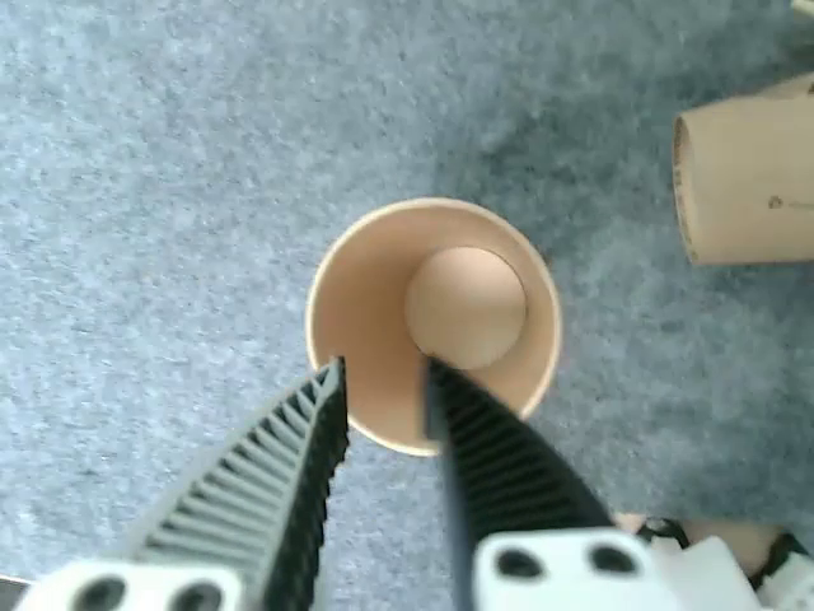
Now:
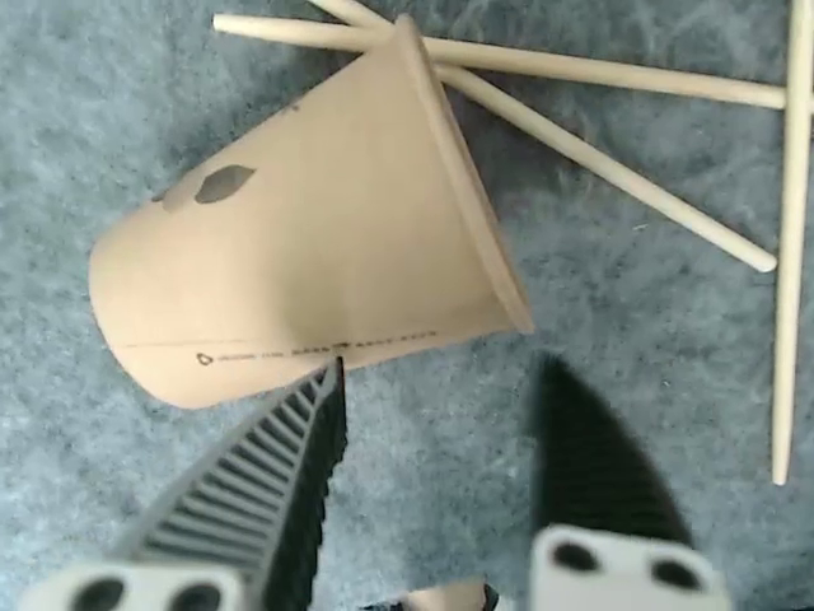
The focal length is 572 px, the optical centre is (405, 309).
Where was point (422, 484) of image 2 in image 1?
[767, 420]
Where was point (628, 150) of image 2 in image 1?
out of view
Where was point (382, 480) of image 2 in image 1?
[732, 405]
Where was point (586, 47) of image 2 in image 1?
out of view
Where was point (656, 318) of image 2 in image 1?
out of view
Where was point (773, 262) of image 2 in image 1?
out of view
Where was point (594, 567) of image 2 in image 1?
on the gripper
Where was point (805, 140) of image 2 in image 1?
out of view
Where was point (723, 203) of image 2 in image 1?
out of view
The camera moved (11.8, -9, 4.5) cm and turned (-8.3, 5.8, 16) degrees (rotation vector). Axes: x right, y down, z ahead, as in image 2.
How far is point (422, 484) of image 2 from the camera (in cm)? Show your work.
In image 1: (767, 420)
Lens distortion: small
Corrected for the turn = (767, 420) rotated by (8.3, -5.8, -16) degrees = (694, 244)
Disparity in x = 694 - 422 = 272 px
Pixels from centre = 694 - 405 = 289 px
Depth = (focal length * move right - pixels from centre * move ahead) / disparity = (572 * 11.8 - 289 * 4.5) / 272 = (6749.6 - 1300.5) / 272 = 5449.1 / 272 = 20.0 cm
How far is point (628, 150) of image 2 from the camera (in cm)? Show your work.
In image 1: out of view, so can't triangulate
Depth by eye ≈ 16.1 cm
